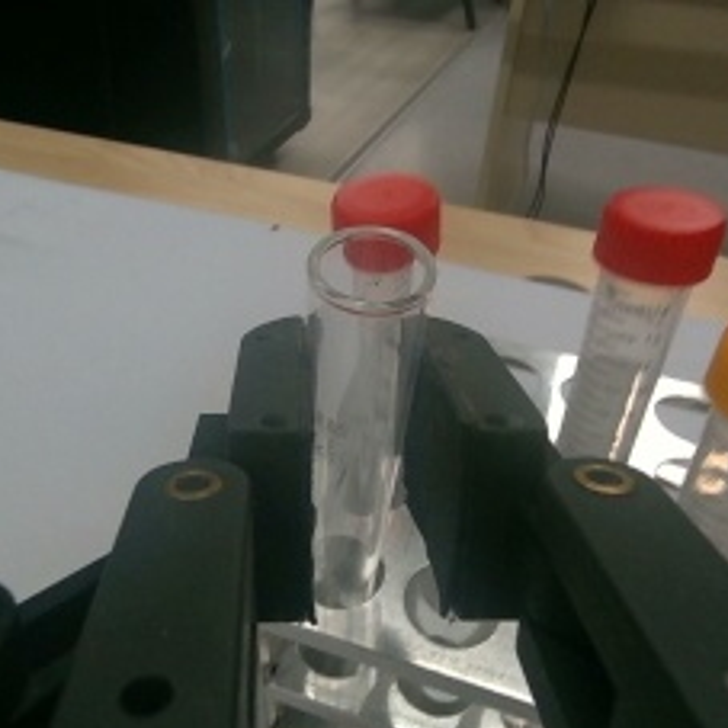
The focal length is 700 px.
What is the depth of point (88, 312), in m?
0.33
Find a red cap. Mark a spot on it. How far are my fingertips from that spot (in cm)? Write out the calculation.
Where the fingertips would meet: pixel (362, 425), depth ≈ 11.2 cm
Red cap: pixel (659, 235), depth ≈ 12.0 cm
Forward = object depth - fingertip depth = 12.0 - 11.2 = 0.8 cm
Right of the fingertips ≈ 5.2 cm
Down from the fingertips ≈ -3.2 cm
Total distance = √(forward² + right² + down²) = √(0.8² + 5.2² + (-3.2)²) = 6.2 cm
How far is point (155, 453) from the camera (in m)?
0.26
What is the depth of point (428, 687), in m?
0.13
